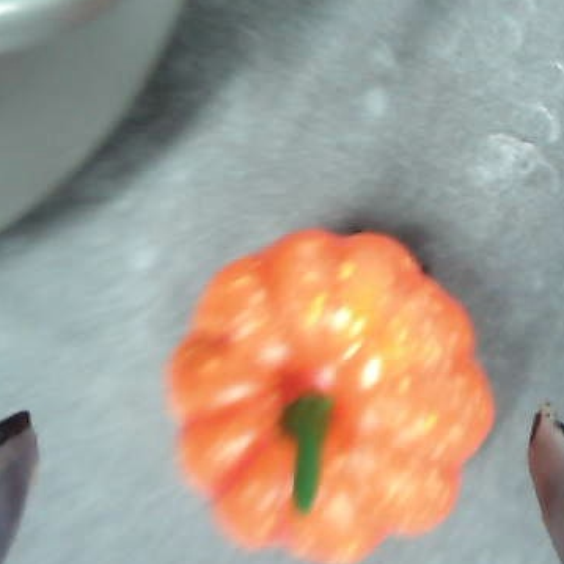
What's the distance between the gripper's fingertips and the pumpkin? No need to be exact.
From the end effector fingertips to the pumpkin it is 3 cm.

